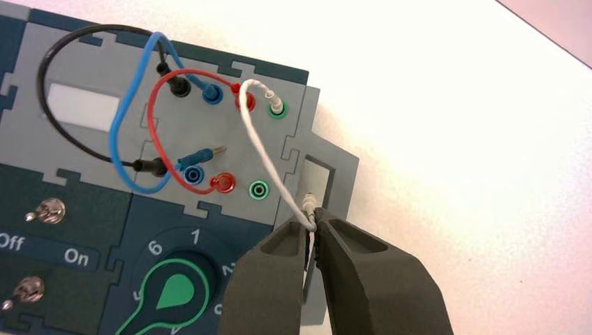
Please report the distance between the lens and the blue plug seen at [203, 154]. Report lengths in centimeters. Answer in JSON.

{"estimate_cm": 18.0}

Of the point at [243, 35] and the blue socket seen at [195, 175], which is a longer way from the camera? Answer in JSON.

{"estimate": "point at [243, 35]"}

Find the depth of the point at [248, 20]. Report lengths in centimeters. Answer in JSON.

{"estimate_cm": 29.0}

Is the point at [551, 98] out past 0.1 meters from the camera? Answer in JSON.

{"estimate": true}

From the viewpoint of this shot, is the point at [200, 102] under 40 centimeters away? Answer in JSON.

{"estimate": true}

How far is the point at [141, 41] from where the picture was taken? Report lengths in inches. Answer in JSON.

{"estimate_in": 8.1}

